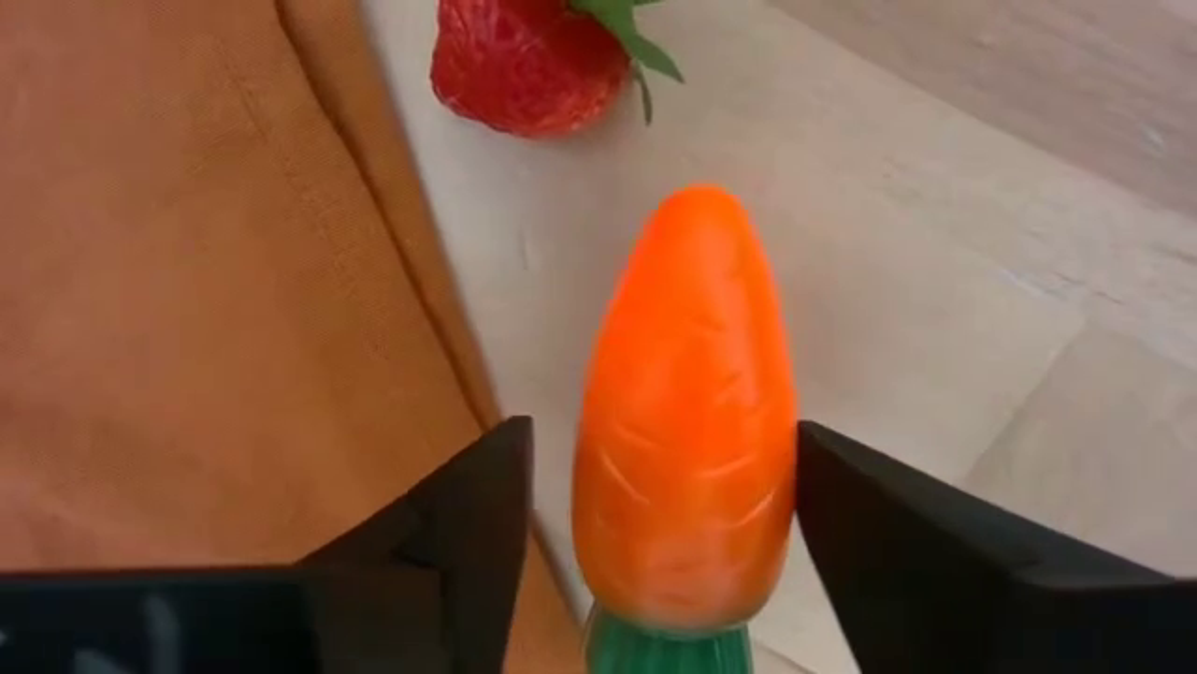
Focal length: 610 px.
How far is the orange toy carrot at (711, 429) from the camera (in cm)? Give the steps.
Actual span ≈ 3.4 cm
Endpoints: (578, 429), (795, 429)
Span in the image = 795 − 578 = 217 px
Distance from the camera = focal length × actual span ÷ span in the image = 610 × 3.4 ÷ 217 = 9.6 cm
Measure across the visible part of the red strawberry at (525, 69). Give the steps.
Actual span ≈ 4.4 cm
Endpoints: (431, 69), (677, 69)
Span in the image = 677 − 431 = 246 px
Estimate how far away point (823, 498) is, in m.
0.093
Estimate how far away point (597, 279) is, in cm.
12.4
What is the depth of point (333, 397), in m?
0.130
